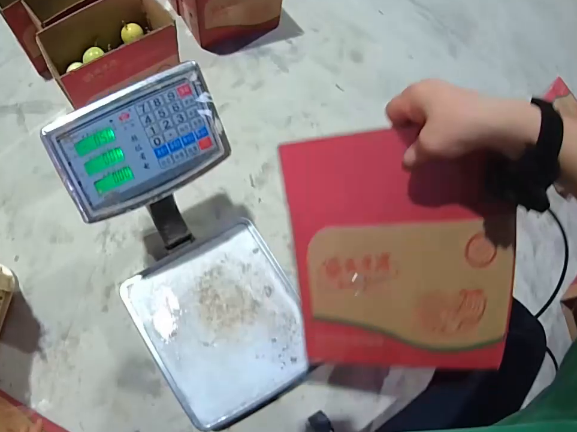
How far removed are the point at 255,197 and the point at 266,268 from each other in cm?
20.9

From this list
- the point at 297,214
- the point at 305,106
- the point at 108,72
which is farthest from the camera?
the point at 305,106

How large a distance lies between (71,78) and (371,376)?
885mm

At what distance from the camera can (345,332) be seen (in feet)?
1.389

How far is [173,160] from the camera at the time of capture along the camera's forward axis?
494 mm

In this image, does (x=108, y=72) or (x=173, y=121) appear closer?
(x=173, y=121)

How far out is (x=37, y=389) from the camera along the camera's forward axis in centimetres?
61.1

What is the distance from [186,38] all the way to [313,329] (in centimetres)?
93.2

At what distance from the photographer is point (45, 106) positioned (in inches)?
32.80

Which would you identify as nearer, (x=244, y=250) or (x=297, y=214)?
(x=297, y=214)

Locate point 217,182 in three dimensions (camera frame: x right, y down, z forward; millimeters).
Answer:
(-167, -79, 855)

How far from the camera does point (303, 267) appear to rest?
1.443 feet

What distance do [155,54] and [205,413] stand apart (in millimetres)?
718

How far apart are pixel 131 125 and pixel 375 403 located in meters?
0.745

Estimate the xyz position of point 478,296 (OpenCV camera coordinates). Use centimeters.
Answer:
(21.0, 8.4, 35.5)

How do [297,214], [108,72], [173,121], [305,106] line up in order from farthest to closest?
[305,106]
[108,72]
[173,121]
[297,214]

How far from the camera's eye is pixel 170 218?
0.733 metres

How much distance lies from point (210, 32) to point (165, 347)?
0.823m

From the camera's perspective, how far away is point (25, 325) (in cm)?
65.7

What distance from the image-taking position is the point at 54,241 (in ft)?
2.390

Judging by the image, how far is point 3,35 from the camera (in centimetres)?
91.6

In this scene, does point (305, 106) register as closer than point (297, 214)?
No

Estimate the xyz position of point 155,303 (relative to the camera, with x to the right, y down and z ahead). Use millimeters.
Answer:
(-247, 168, 650)
